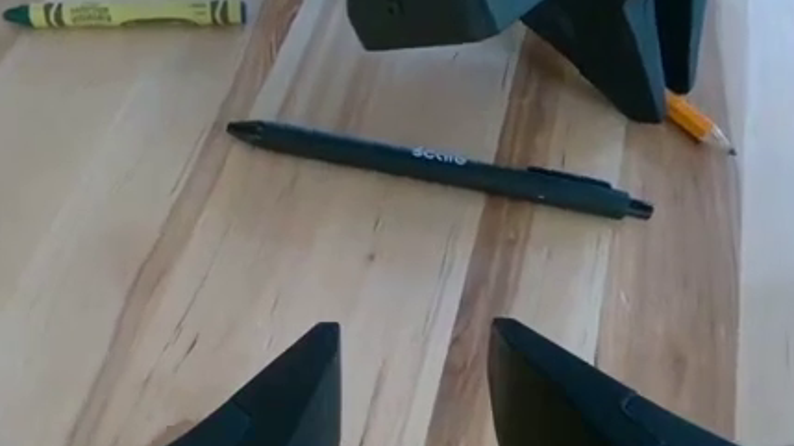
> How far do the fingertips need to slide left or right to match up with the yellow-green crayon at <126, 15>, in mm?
96 mm left
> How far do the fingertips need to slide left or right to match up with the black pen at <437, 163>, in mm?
17 mm right
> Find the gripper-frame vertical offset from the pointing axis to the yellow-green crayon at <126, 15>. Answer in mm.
58 mm up
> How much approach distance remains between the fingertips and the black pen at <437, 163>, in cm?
about 10.3 cm
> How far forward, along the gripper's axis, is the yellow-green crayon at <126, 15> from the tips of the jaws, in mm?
about 143 mm
